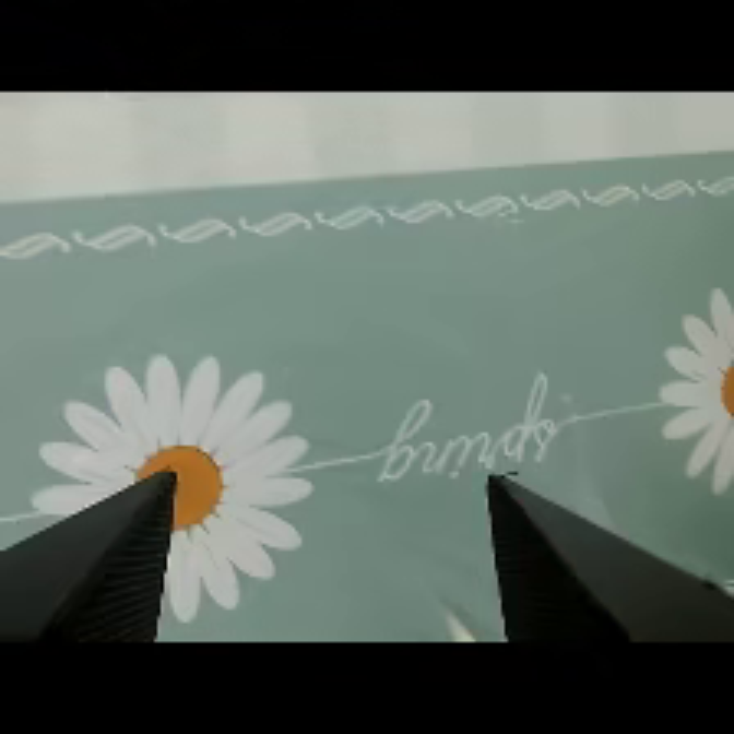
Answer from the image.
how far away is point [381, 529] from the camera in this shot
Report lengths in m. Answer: 0.378
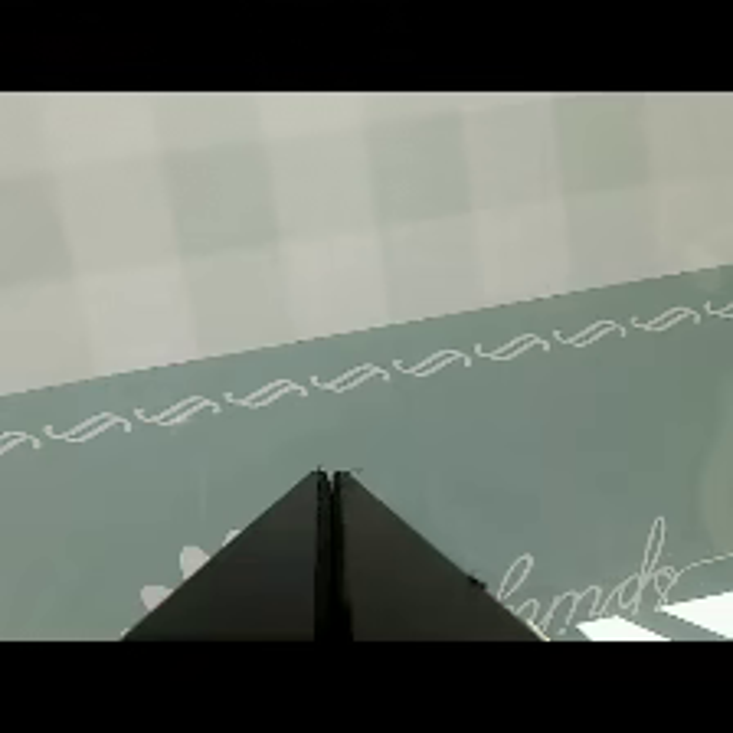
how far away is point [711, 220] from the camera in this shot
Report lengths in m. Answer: 0.340
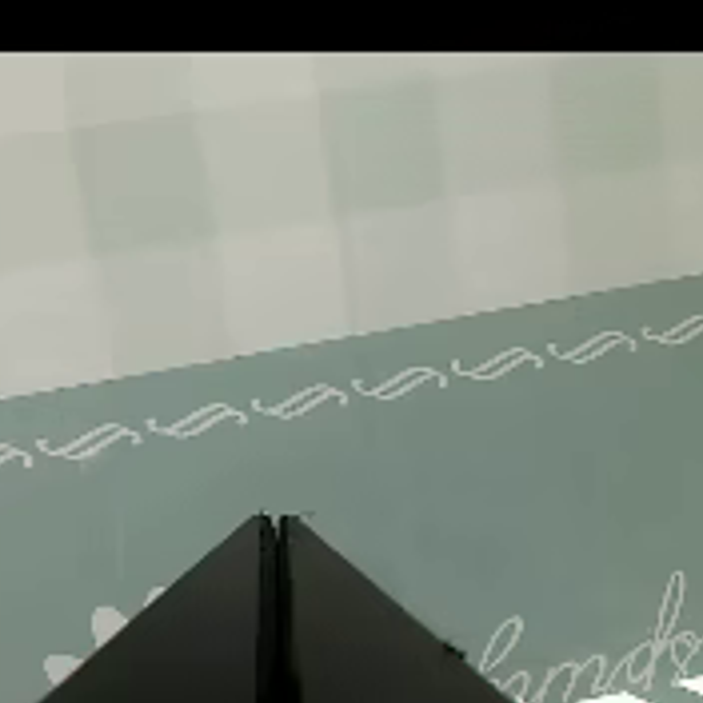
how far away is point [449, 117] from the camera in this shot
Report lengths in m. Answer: 0.323
